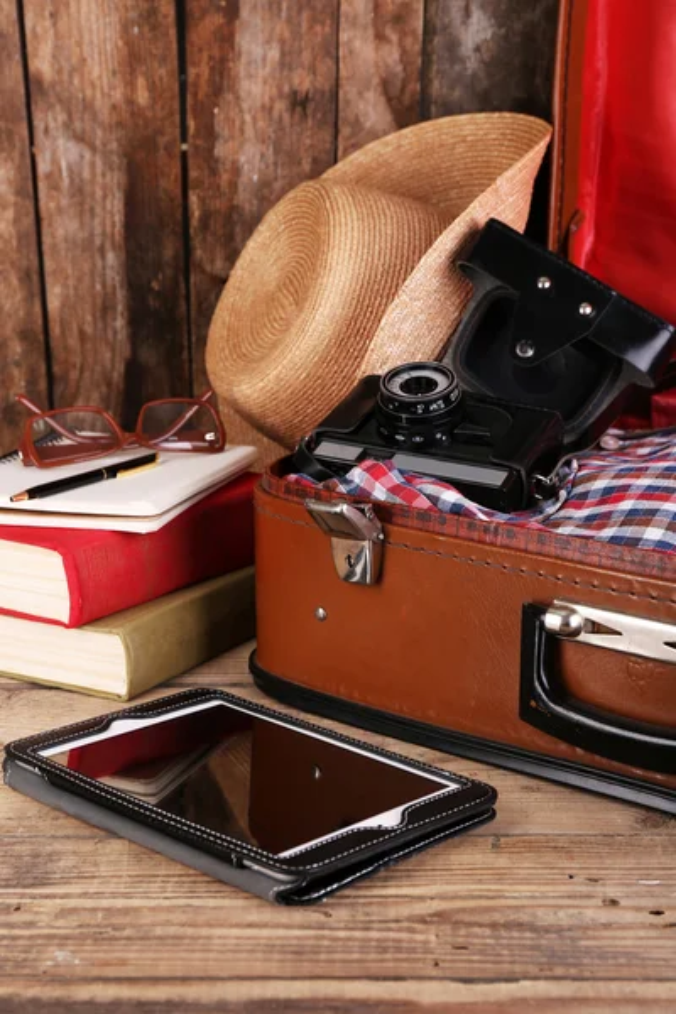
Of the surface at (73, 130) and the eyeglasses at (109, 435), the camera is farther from the surface at (73, 130).
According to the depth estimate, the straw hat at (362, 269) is 1253 millimeters from the camera.
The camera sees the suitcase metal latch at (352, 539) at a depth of 1011 millimeters.
